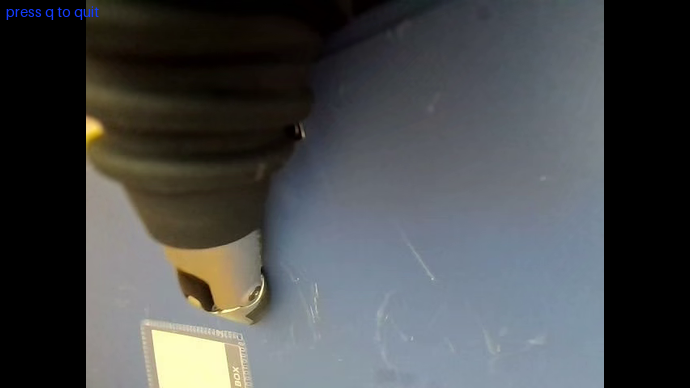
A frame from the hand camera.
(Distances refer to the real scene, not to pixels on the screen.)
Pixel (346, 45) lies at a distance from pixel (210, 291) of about 11 centimeters.
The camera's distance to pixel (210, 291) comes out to 10 centimeters.
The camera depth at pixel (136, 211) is 8 centimeters.
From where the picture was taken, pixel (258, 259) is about 11 centimeters away.
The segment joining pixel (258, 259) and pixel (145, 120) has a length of 6 centimeters.
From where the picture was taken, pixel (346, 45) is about 10 centimeters away.
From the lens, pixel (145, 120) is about 6 centimeters away.
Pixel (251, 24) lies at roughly 6 centimeters from the camera.
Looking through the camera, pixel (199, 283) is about 10 centimeters away.
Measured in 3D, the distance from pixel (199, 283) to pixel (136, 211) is 4 centimeters.
